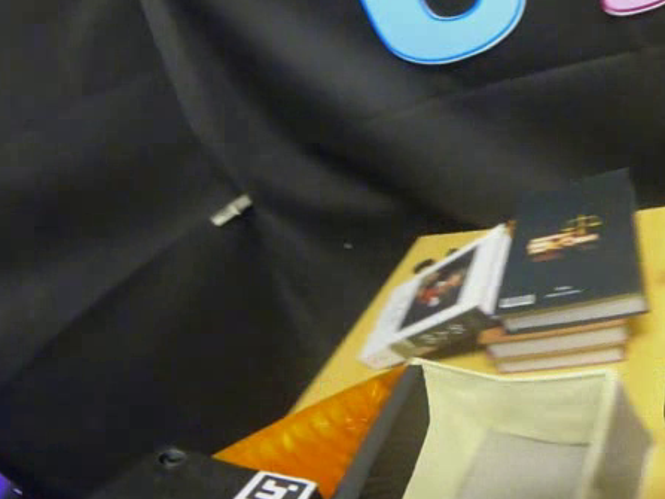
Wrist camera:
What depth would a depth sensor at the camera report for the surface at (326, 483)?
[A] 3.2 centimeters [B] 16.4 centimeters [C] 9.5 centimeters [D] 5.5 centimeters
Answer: [C]
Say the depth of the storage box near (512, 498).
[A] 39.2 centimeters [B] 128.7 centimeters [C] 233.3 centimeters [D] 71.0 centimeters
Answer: [A]
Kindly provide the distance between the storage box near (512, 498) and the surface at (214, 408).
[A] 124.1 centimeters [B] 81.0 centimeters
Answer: [B]
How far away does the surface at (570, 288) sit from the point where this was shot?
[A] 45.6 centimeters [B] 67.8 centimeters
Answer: [A]
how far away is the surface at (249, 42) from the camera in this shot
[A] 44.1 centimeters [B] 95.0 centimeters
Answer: [B]
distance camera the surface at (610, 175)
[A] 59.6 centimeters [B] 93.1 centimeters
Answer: [A]
